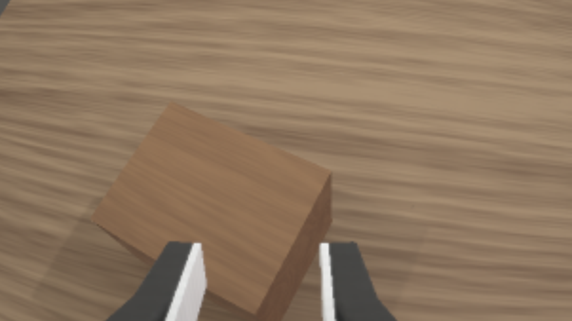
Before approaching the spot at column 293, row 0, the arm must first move 0.4 cm right and 4.4 cm up.
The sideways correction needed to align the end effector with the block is 1.6 cm left.
